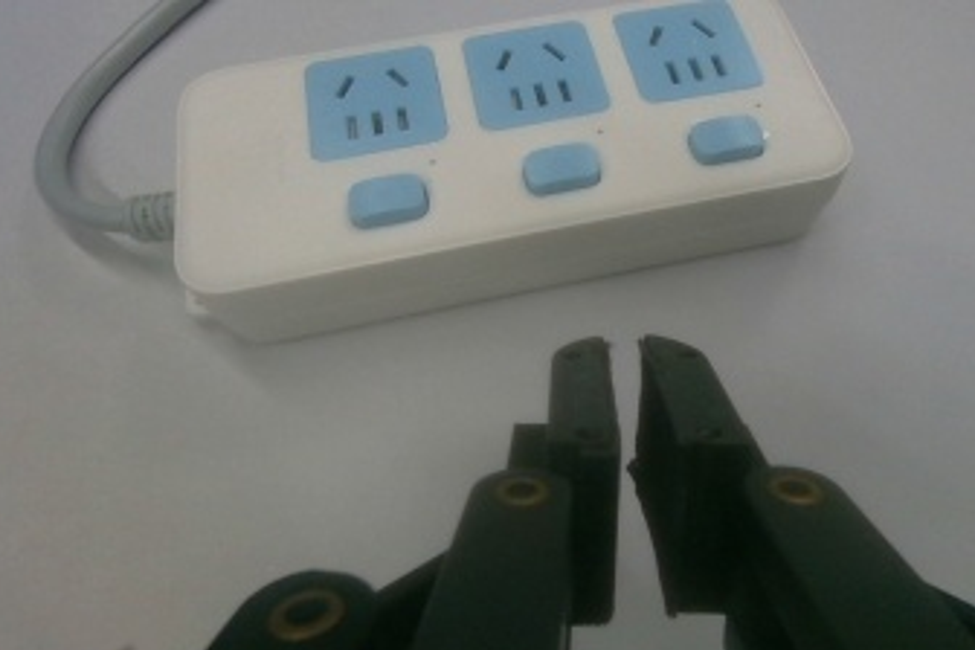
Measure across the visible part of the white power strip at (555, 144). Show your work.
Real size ≈ 16.5 cm
Endpoints: (177, 219), (823, 91)
Size in the image = sqrt((823 - 177)^2 + (219 - 91)^2) = 659 px
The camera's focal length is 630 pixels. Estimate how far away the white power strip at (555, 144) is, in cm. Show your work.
Depth = focal length * real size / size in the image = 630 * 16.5 / 659 = 15.8 cm
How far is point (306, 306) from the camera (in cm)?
15.3
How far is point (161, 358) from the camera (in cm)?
16.5
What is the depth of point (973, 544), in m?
0.148
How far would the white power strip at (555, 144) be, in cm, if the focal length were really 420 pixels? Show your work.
Depth = focal length * real size / size in the image = 420 * 16.5 / 659 = 10.5 cm
